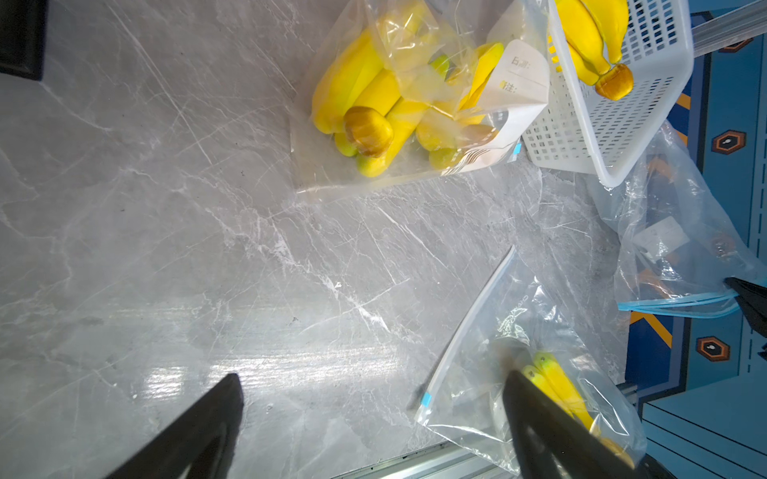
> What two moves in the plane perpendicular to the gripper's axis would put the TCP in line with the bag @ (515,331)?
You'd move 0.219 metres right and 0.229 metres down.
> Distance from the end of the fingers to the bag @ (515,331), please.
The bag @ (515,331) is 0.402 metres away.
